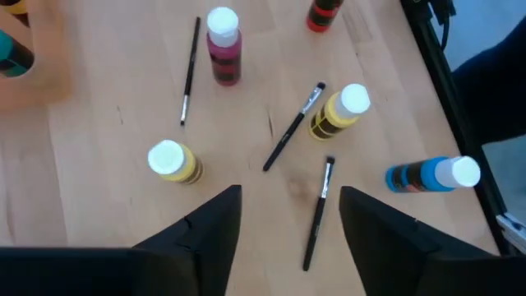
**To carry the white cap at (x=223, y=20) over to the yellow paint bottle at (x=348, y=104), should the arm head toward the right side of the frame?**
Yes.

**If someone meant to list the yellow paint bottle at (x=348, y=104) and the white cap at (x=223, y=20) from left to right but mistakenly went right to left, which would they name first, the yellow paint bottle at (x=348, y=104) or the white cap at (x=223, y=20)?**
The yellow paint bottle.

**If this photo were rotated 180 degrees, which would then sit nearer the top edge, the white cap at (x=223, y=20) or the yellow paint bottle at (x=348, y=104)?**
The yellow paint bottle.

